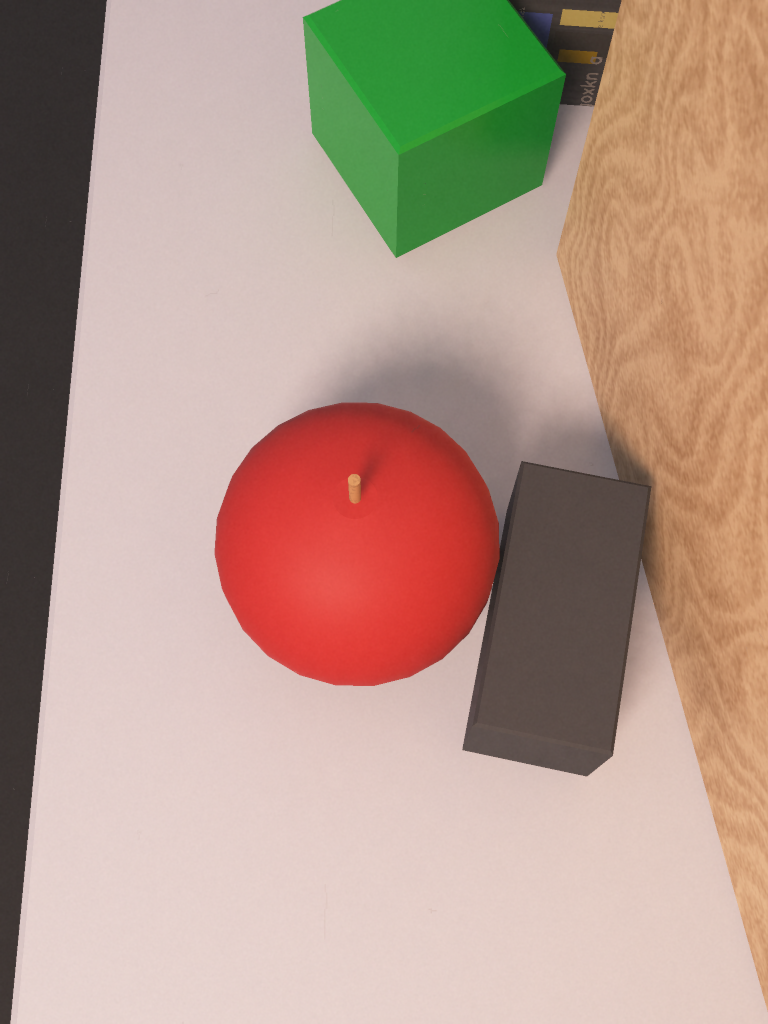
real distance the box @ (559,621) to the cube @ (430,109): 13cm
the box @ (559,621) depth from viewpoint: 26cm
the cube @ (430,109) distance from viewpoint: 29cm
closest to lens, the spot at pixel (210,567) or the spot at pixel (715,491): The spot at pixel (715,491)
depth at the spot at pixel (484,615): 30cm
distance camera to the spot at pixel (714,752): 27cm
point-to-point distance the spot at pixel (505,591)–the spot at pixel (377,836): 7cm
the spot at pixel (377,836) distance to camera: 28cm
